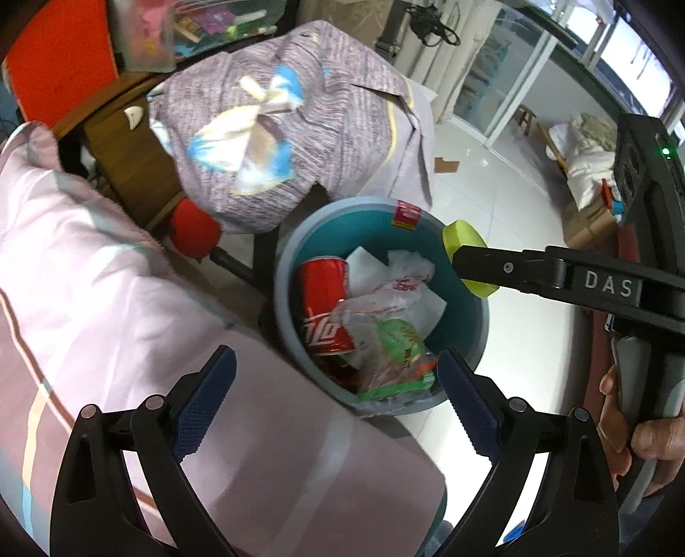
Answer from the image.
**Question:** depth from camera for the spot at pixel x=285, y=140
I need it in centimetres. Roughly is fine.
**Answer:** 22

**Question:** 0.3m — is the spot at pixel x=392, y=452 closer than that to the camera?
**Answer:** yes

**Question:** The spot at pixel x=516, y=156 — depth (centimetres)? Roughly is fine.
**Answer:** 132

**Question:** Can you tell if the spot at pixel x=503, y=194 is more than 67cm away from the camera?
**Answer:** yes

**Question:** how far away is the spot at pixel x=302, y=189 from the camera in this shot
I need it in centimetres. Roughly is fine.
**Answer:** 26

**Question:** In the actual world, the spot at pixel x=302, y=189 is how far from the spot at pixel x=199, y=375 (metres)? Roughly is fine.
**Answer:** 0.22

